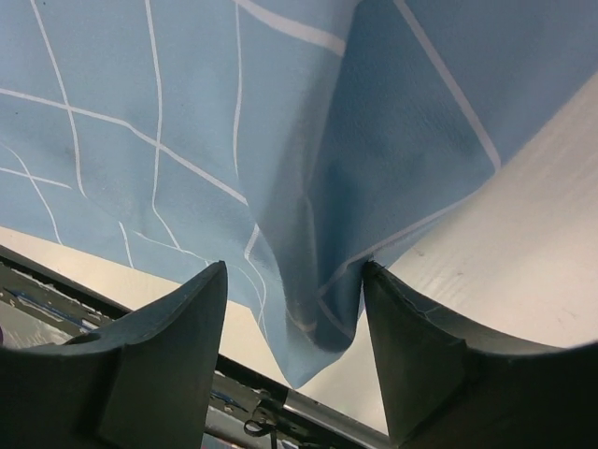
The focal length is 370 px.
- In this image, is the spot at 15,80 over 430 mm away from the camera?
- No.
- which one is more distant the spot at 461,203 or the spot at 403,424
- Farther: the spot at 461,203
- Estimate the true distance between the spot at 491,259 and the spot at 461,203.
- Roughly 43 mm.
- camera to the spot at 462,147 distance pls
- I'd estimate 157 mm.
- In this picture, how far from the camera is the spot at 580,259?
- Its depth is about 180 mm.
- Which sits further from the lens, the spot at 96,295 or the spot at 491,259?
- The spot at 96,295 is further away.
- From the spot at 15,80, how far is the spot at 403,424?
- That's roughly 287 mm.
